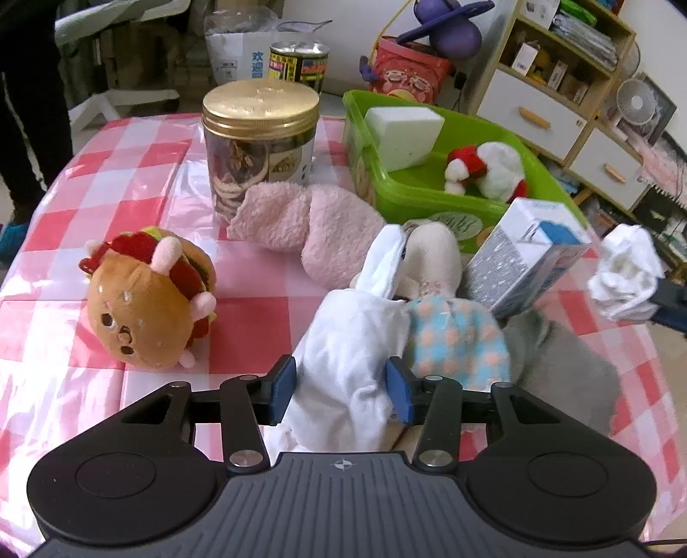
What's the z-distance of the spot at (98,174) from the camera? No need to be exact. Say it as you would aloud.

Two hundred sixty-four millimetres

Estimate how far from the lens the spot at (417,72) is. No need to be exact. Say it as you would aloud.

Eight hundred nineteen millimetres

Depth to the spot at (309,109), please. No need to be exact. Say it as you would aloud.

One hundred eighty-two millimetres

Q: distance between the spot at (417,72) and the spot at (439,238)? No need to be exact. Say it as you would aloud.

Nine hundred nine millimetres

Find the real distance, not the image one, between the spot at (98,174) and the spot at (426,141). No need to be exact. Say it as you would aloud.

Three hundred seventy-four millimetres

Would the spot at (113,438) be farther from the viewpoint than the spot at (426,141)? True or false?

False

